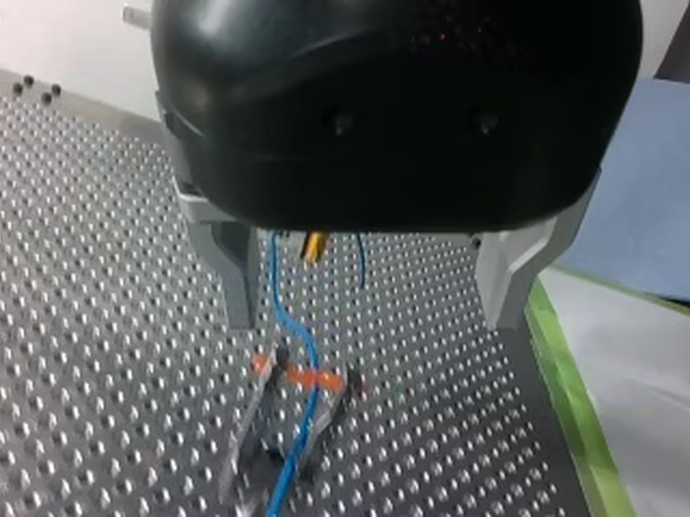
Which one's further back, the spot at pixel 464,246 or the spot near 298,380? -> The spot at pixel 464,246.
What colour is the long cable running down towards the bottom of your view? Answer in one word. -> Blue
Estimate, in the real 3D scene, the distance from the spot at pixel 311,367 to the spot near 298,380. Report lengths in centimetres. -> 1.4 cm.
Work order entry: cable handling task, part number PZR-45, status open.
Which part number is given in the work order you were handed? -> PZR-45
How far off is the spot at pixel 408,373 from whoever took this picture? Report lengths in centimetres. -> 51.4 cm.
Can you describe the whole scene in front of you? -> My black gripper body fills the top of the view, with two grey fingers held open above a grey surface covered in a regular pattern of shiny dots. A cable runs down between the fingers, past a metallic object with an orange strip across it. On the right there are pale sheets or panels with a green strip along the edge.
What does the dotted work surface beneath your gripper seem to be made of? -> Metal, by the look of it
